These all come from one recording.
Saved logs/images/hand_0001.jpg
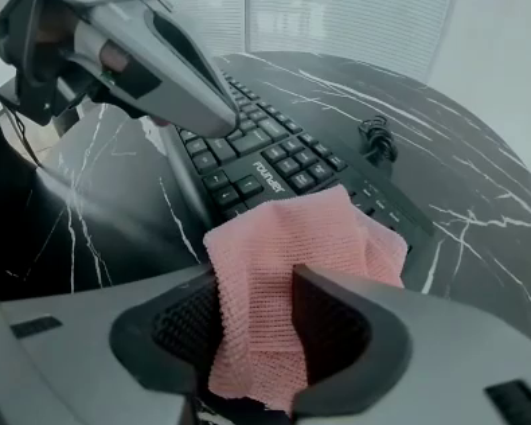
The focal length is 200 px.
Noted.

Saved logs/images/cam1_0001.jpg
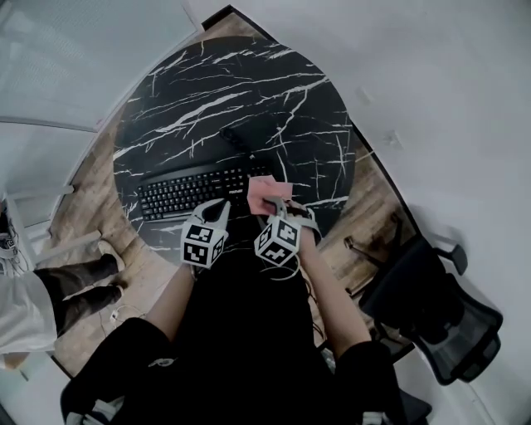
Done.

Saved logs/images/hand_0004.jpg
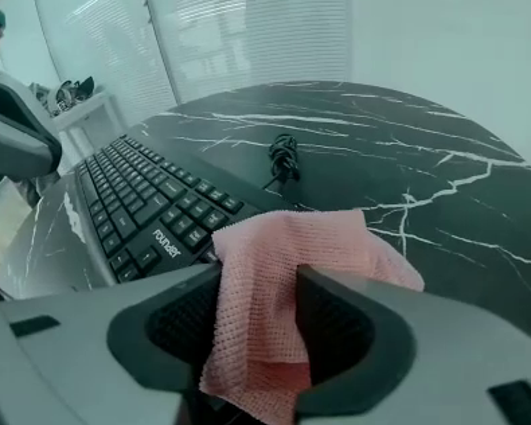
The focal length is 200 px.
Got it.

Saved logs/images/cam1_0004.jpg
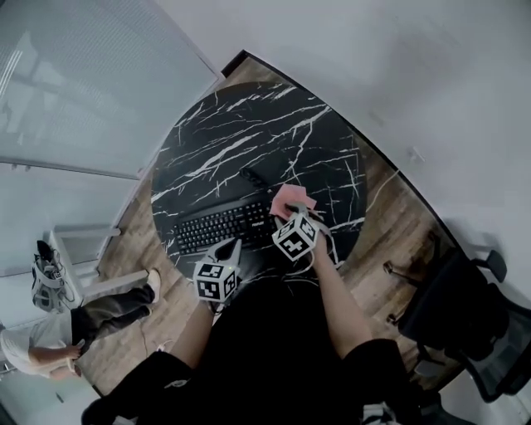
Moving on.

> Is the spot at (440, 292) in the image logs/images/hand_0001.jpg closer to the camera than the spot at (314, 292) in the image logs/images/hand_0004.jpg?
No.
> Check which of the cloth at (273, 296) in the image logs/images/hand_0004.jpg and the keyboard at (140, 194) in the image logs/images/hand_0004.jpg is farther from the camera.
The keyboard.
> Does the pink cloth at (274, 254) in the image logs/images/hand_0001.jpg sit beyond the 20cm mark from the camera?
No.
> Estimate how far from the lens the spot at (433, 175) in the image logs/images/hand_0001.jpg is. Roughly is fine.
19cm.
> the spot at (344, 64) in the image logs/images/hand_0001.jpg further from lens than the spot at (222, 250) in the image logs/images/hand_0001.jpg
Yes.
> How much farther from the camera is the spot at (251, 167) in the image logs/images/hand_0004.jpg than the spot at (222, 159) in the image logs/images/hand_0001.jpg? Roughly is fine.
6cm.
